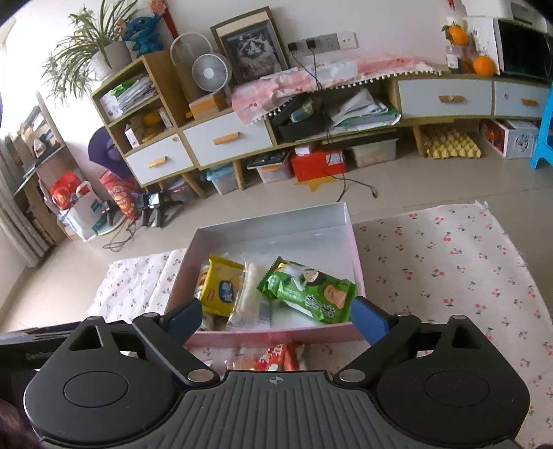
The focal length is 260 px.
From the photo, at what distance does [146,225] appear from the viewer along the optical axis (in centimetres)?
130.4

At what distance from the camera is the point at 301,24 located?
0.848m

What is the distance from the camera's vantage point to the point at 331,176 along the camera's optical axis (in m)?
1.084

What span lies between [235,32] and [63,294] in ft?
5.731

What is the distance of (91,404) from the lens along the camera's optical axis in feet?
0.120

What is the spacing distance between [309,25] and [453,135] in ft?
2.797

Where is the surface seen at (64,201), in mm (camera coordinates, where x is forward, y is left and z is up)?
(1283, 1426, 252)

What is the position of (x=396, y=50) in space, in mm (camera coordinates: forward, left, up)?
(858, -550, 869)

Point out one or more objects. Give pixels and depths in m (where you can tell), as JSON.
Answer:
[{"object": "green pack", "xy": [310, 290], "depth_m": 0.274}, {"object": "pink box", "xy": [354, 249], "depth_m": 0.316}, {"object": "yellow pack", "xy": [223, 287], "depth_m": 0.325}, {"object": "red packet", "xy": [277, 357], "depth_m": 0.230}, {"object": "cherry-print cloth", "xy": [449, 263], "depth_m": 0.284}, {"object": "clear-wrapped white snack", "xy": [249, 294]}]

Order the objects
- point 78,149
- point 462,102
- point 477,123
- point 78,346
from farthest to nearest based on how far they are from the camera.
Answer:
point 78,149
point 477,123
point 462,102
point 78,346

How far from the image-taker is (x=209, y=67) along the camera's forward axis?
899mm

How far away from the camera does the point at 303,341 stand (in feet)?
0.871

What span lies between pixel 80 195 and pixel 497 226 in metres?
1.965

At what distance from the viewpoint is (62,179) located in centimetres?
127.2

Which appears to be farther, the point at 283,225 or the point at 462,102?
the point at 462,102

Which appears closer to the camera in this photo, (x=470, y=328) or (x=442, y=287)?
(x=470, y=328)

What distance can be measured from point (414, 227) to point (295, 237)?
186mm

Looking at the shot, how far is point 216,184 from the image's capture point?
4.023ft
